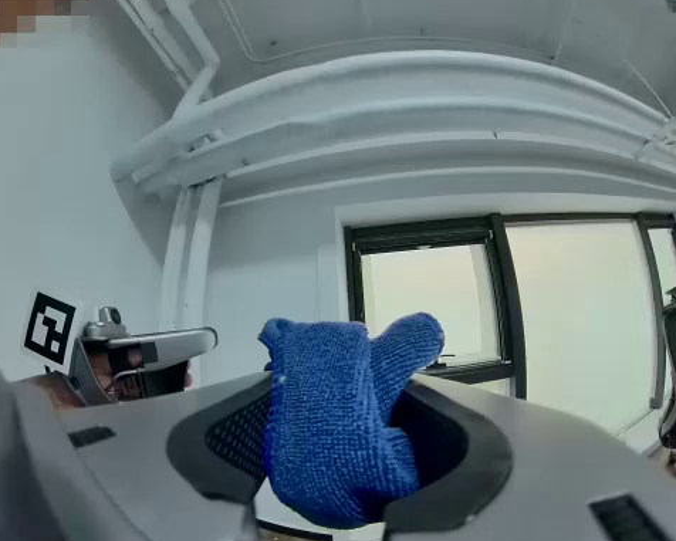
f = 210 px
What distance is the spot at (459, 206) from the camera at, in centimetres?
105.2

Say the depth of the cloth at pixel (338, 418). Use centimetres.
6.7

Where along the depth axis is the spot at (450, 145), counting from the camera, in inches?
35.3

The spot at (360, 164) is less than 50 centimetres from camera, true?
no

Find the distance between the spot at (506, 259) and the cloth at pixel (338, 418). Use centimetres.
138.1

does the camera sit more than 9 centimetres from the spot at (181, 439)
no

